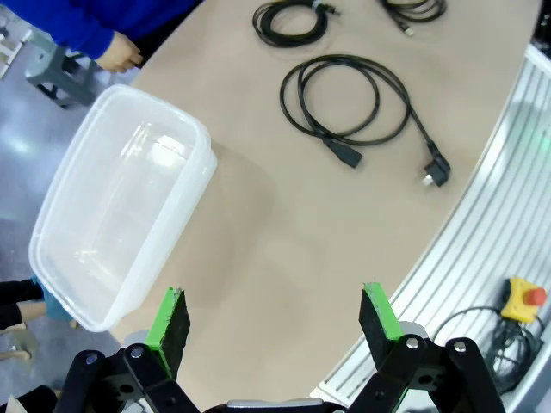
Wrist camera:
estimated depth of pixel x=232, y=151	48.1 centimeters.
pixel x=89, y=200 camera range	47.9 centimeters.
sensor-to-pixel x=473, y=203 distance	55.0 centimeters.
